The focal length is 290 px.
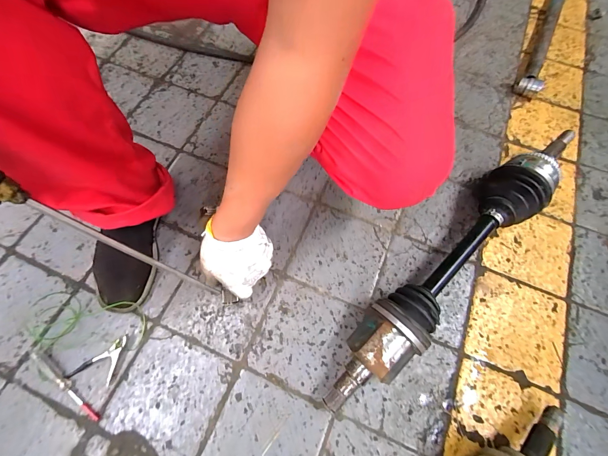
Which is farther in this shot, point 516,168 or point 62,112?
point 516,168

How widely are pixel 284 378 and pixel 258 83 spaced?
0.40m

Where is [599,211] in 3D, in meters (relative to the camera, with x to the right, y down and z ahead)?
(0.536, -0.029, 0.528)

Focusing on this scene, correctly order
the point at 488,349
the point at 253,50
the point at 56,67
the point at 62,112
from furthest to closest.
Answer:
1. the point at 253,50
2. the point at 488,349
3. the point at 62,112
4. the point at 56,67

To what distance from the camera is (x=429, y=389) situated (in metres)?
0.43

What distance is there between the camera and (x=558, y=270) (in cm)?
50.3

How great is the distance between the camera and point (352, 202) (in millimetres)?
556

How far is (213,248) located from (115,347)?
0.754 ft

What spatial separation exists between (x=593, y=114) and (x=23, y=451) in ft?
3.97

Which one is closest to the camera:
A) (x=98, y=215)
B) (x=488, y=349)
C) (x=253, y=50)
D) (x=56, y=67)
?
(x=56, y=67)

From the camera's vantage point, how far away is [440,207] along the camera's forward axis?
1.807 ft

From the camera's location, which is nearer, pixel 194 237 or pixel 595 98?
pixel 194 237

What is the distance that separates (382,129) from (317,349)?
33.5cm

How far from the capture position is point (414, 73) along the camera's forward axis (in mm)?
304

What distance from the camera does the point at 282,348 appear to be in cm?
45.4

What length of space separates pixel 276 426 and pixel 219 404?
0.09 metres

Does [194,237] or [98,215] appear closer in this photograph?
[98,215]

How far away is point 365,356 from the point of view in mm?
385

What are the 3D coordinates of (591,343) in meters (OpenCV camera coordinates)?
(0.449, 0.181, 0.453)

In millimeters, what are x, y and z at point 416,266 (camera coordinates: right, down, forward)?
(196, 67, 505)

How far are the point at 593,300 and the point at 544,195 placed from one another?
20.1 centimetres

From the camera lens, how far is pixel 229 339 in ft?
1.50

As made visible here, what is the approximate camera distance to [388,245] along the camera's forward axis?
52.3cm
